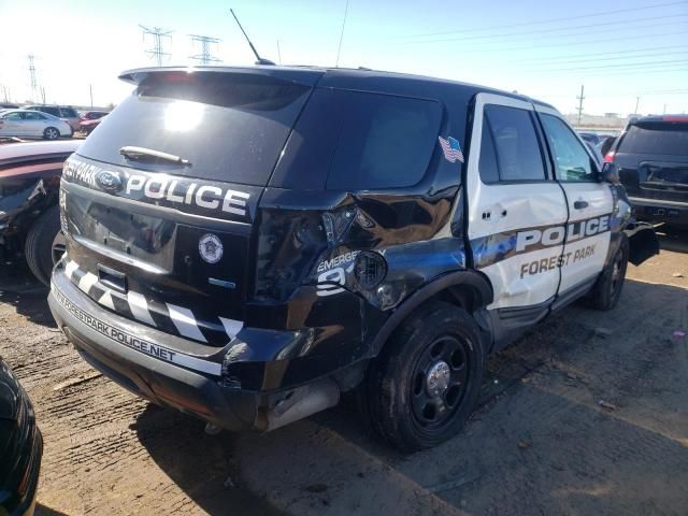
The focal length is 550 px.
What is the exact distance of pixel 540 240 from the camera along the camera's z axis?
11.7 ft

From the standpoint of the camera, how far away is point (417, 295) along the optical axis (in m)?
2.57

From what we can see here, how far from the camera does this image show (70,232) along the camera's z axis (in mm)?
2848

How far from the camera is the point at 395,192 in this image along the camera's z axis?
96.3 inches

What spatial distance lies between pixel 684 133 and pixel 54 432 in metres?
8.73

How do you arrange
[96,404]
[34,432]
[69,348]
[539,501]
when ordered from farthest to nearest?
[69,348] > [96,404] > [539,501] > [34,432]

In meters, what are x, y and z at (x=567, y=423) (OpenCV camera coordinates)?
(1.34, 0.99, 3.29)

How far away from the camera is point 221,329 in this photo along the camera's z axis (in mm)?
2162

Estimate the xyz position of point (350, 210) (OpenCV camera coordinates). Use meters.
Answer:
(0.03, -0.20, 2.23)

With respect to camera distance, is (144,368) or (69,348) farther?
(69,348)

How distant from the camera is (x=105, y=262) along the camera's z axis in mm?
2551

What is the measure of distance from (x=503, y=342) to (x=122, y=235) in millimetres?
2346

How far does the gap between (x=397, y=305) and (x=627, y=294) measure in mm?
4455

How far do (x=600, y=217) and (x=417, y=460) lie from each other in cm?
275

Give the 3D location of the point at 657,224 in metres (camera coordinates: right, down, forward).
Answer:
(4.99, -0.54, 8.70)

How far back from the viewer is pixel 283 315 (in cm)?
210

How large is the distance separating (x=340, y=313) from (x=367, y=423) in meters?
0.86

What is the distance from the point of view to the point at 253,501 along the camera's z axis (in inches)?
99.2

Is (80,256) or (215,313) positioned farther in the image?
(80,256)

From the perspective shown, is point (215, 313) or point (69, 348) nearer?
point (215, 313)

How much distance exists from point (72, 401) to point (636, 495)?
314cm

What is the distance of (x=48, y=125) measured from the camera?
26000 millimetres

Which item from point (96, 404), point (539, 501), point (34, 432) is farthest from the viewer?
point (96, 404)
